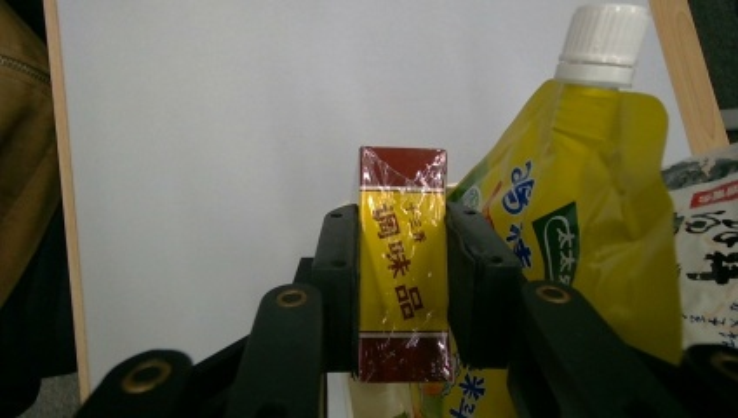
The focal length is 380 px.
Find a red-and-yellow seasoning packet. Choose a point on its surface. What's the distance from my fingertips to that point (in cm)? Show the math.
Where the fingertips would meet: pixel (398, 231), depth ≈ 11.2 cm
Red-and-yellow seasoning packet: pixel (402, 288), depth ≈ 9.5 cm
Ahead = object depth − fingertip depth = 9.5 − 11.2 = -1.7 cm
Right of the fingertips ≈ 0.0 cm
Down from the fingertips ≈ 1.3 cm
Total distance = √(ahead² + right² + down²) = √((-1.7)² + 0.0² + 1.3²) = 2.1 cm
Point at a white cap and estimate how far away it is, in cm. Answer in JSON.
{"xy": [597, 58], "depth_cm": 10.4}
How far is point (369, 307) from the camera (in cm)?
9.4
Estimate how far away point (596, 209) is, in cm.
10.2
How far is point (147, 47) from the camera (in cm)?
27.3
